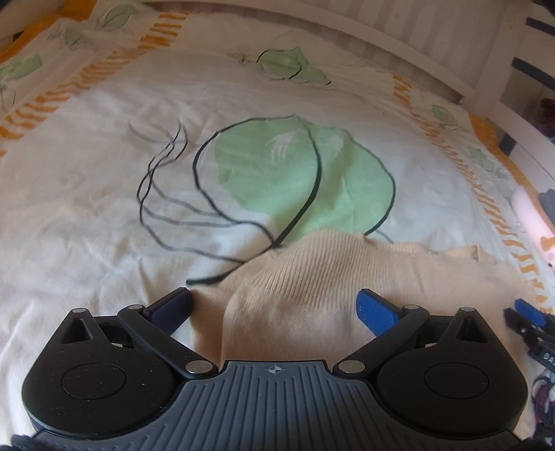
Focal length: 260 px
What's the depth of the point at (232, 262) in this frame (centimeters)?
I'd say 16.6 centimeters.

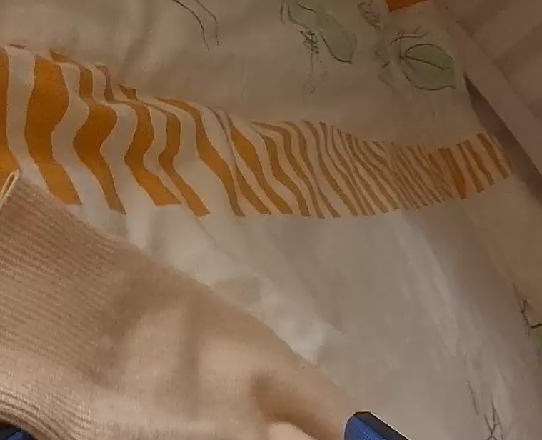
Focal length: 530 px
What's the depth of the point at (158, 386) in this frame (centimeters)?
I'd say 15.9 centimeters.

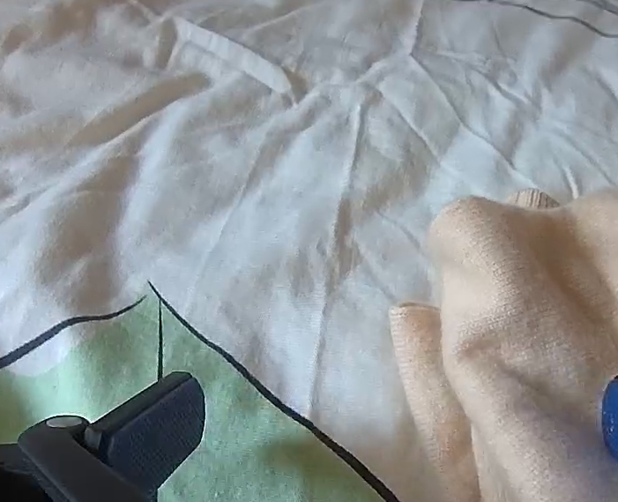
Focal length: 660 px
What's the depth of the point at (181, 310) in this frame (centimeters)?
I'd say 18.7 centimeters.

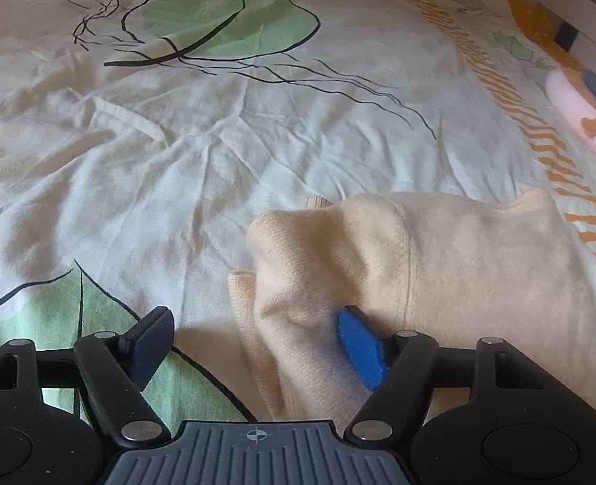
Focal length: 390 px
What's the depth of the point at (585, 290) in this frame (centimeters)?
I'd say 18.4 centimeters.

